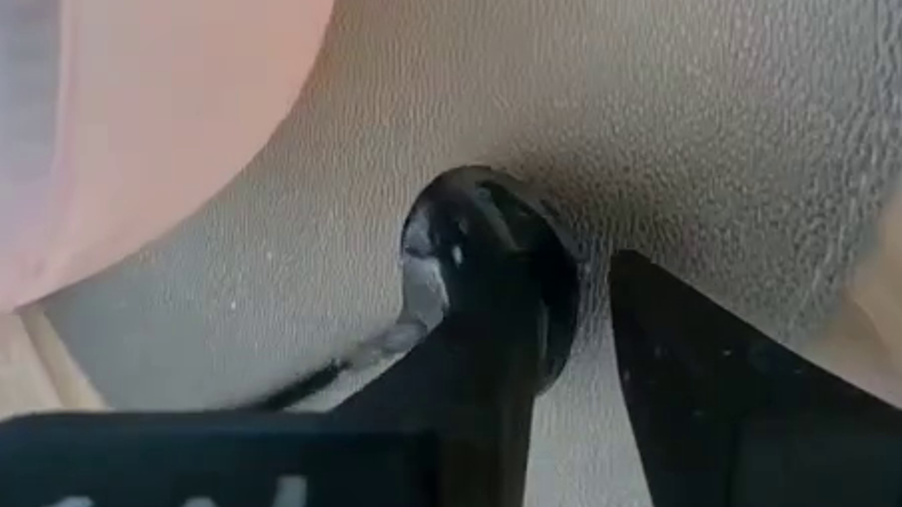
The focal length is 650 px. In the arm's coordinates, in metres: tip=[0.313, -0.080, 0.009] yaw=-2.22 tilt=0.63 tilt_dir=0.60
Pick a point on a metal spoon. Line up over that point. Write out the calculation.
Metal spoon: at (467, 238)
Spot straight below the gripper: (581, 274)
Error right in the image ≈ -0.016 m
Error up in the image ≈ 0.006 m
Image right, in the arm's axes = (cos(yaw), sin(yaw)) = (cos(-2.22), sin(-2.22)) = (-0.605, -0.797)
Image up, in the arm's axes = (-sin(yaw), cos(yaw)) = (0.797, -0.605)
Move = error right * image right + error up * image up = -0.016 * (-0.605, -0.797) + 0.006 * (0.797, -0.605) = (0.014, 0.009) m
Target = tip + move = (0.313, -0.080) + (0.014, 0.009) = (0.327, -0.071) m
Distance to move = sqrt(0.014^2 + 0.009^2) = 0.017 m
Lined up before the move (within 0.02 m)? 0.017 < 0.02, so yes
